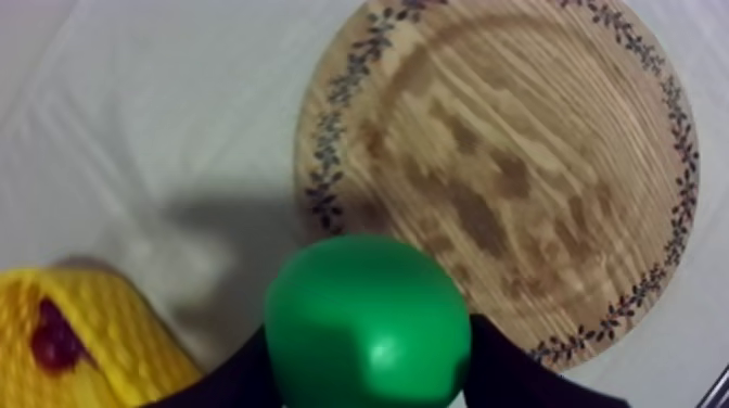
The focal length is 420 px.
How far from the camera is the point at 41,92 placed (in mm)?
240

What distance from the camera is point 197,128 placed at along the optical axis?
232mm

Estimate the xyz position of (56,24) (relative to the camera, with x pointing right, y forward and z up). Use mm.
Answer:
(-234, 233, 139)

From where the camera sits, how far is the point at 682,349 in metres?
0.210

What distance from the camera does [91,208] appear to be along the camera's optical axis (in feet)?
0.806

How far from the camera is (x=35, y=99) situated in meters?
0.241

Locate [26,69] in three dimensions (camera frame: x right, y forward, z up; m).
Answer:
(-0.266, 0.238, 0.109)

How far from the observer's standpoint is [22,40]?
23.5 centimetres

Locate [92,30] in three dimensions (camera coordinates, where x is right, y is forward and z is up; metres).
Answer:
(-0.192, 0.232, 0.125)

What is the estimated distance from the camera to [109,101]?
23.6 centimetres

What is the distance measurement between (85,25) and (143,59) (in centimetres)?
6.9

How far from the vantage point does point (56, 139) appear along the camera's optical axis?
0.797 feet

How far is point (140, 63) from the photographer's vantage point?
0.231m
